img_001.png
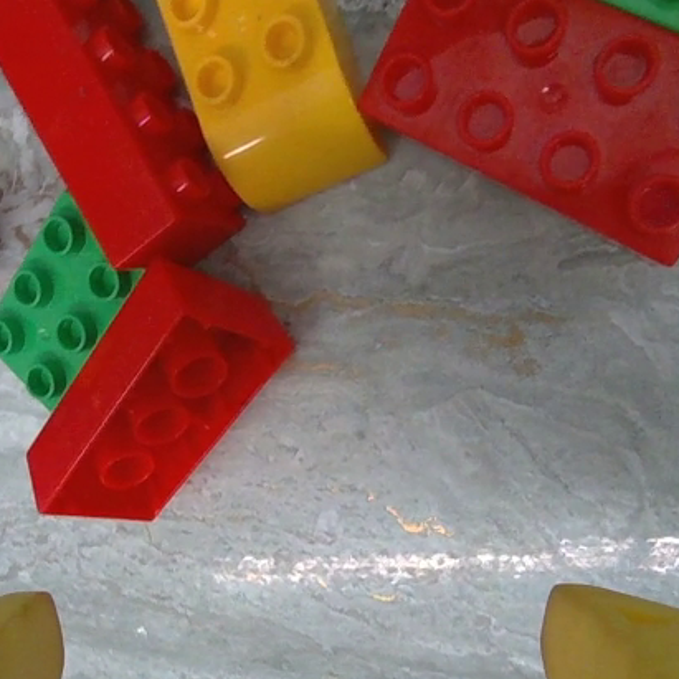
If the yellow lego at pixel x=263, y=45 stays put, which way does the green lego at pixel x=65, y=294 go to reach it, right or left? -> right
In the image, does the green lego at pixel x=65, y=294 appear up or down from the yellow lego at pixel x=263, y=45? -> down
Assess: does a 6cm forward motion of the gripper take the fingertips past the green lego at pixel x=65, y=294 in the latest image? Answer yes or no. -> no
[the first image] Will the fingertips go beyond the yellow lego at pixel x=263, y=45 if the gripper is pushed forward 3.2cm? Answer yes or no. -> no
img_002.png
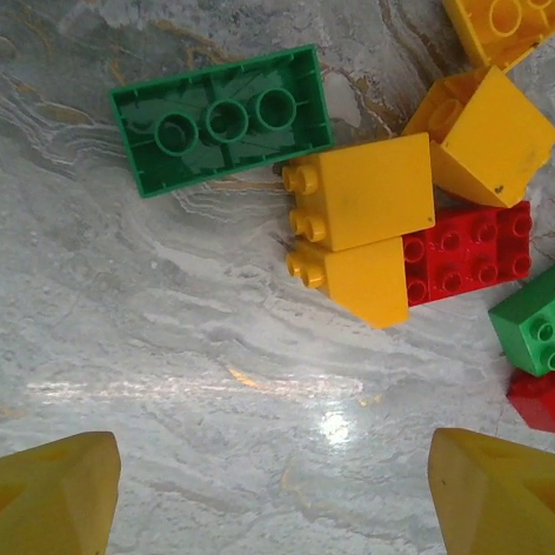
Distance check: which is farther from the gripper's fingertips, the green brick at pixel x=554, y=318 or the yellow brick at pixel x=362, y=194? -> the green brick
